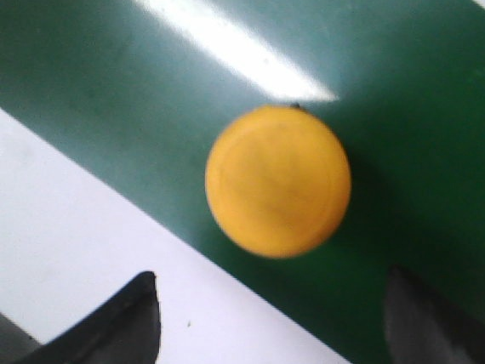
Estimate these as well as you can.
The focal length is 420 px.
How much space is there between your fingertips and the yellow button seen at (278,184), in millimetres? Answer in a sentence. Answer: Distance from the claw tips to the yellow button seen at (278,184) is estimated at 33 millimetres.
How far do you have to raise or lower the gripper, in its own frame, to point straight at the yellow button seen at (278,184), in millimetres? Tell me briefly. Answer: Go 29 millimetres up.
